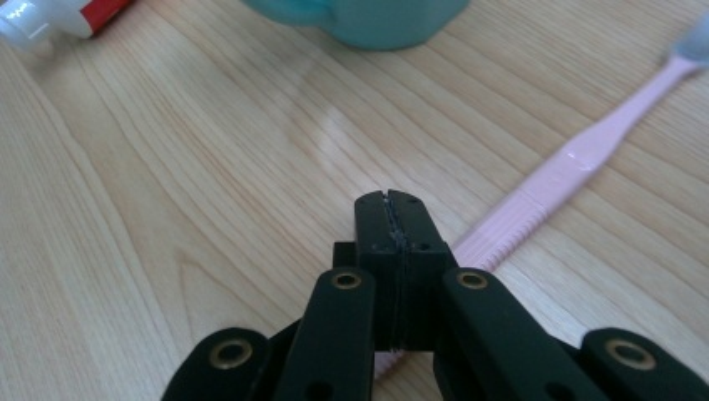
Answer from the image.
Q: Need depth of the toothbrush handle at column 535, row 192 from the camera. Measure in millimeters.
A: approx. 113 millimeters
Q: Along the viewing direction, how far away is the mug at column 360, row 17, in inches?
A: approx. 5.2 inches
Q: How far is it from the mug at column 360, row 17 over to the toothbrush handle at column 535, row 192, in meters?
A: approx. 0.086 meters
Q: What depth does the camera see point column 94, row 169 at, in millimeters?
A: approx. 147 millimeters
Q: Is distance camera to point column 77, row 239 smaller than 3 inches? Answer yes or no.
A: no
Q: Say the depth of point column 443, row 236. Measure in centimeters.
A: approx. 11.2 centimeters
